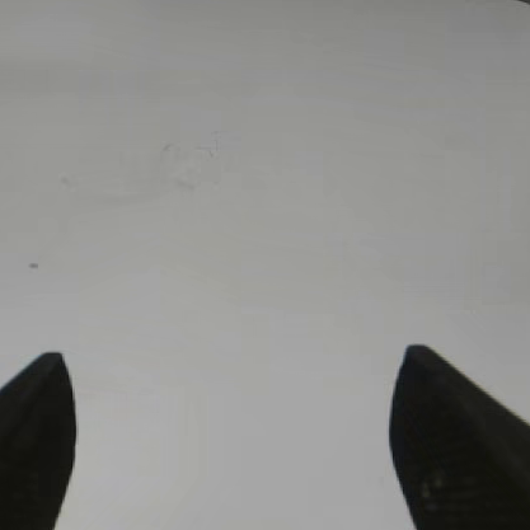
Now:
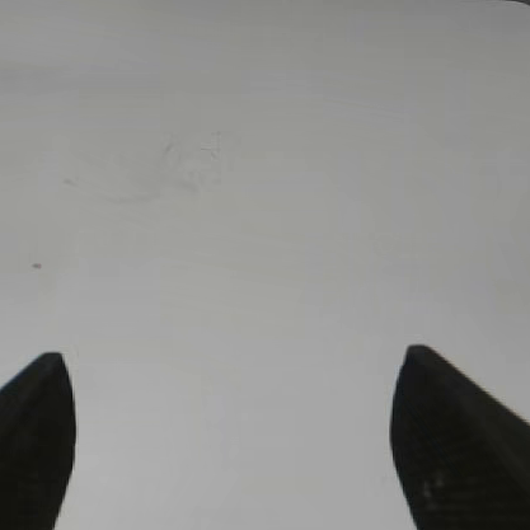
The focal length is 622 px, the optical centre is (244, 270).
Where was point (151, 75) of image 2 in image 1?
[149, 74]
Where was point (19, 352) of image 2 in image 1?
[16, 353]
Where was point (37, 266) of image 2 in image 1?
[33, 266]
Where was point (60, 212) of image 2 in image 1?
[57, 212]
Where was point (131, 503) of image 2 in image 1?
[128, 505]
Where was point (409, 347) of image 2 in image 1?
[409, 347]
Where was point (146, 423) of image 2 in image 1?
[143, 424]
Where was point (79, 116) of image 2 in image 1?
[77, 115]
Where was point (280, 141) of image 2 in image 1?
[278, 141]
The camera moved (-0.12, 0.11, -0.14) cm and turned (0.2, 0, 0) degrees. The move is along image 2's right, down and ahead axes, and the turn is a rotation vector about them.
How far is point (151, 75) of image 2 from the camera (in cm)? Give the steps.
Same point in image 1: (149, 74)
Lens distortion: small
Corrected for the turn = (149, 74) rotated by (-0.2, 0, 0) degrees = (149, 76)
Parallax in x = 149 − 151 = -2 px, too small to triangulate
Depth ≈ 52.9 cm
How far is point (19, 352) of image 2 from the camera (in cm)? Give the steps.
Same point in image 1: (16, 353)
Lens distortion: small
Corrected for the turn = (16, 353) rotated by (-0.2, 0, 0) degrees = (16, 355)
Parallax in x = 16 − 19 = -3 px, too small to triangulate
Depth ≈ 36.2 cm
